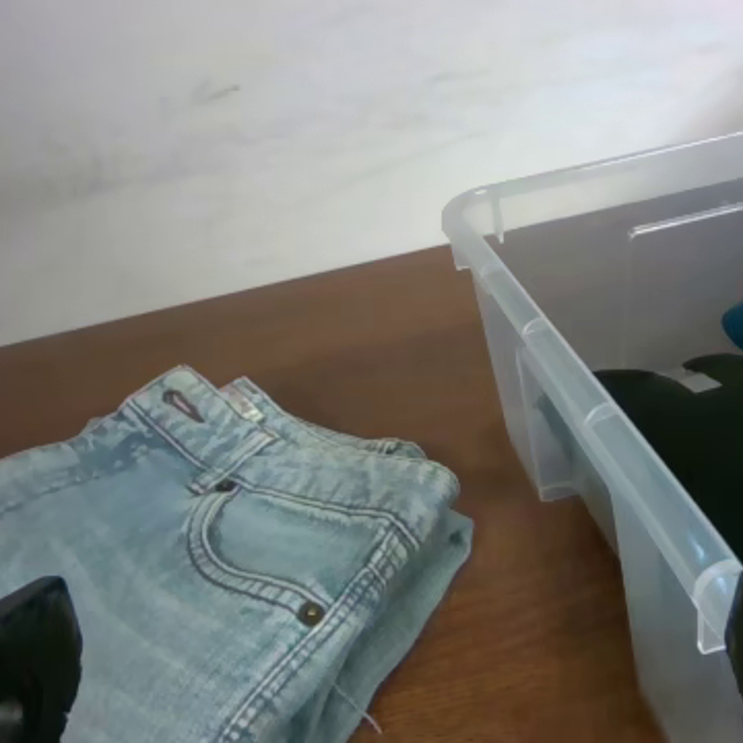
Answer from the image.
[request] Forward gap along the tool axis between gripper tips and the jeans at x=275, y=564, in centimetres? Just the number.
[reply] 14.1
[request] lateral offset of the jeans at x=275, y=564 from the gripper fingers, in centimetres?
[reply] left 5.5
